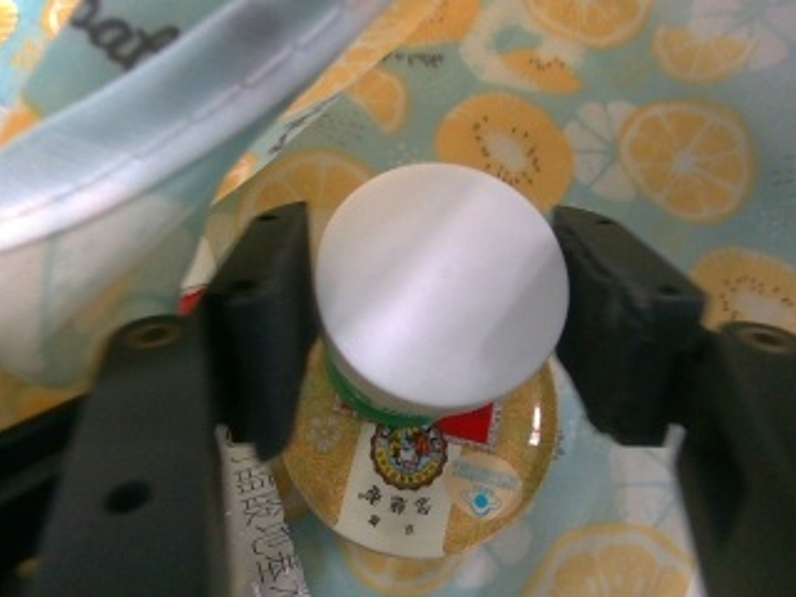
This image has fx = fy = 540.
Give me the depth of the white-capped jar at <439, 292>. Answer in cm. It's roughly 7.7 centimeters from the lens.
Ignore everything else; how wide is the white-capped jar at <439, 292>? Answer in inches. About 1.4 inches across.
